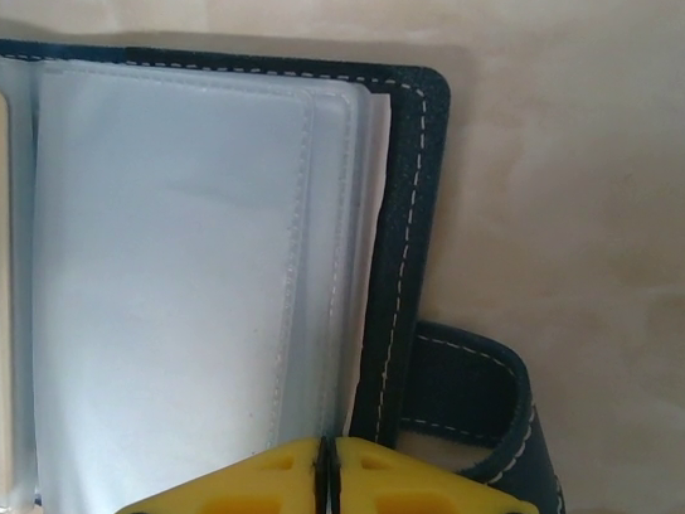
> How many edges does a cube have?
Twelve
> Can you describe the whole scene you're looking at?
A dark blue-green cover with light stitching lies on a beige surface, with translucent plastic sleeves inside it. A stitched strap curves out from its right side. My yellow gripper fingers reach in from the bottom of the view.
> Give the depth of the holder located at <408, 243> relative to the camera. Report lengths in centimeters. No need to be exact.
Roughly 8 cm.
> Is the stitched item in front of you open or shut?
Open
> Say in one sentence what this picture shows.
A dark wallet-like holder with clear plastic sleeves lies on a pale beige surface, with the yellow tips of my gripper at the bottom edge.
